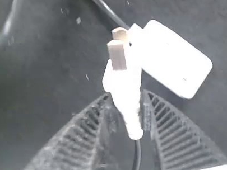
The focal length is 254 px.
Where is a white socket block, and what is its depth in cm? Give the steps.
Location: (173, 61)
Endpoints: (140, 37), (202, 83)
Apparent size = sqrt((202 - 140)^2 + (83 - 37)^2) = 77 px
True size ≈ 5.0 cm
Distance = focal length * true size / apparent size = 254 * 5.0 / 77 = 16.5 cm
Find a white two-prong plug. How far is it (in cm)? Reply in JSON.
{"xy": [121, 84], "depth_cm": 11.3}
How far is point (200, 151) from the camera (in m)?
0.089
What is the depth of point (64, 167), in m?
0.082
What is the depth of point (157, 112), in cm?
11.3
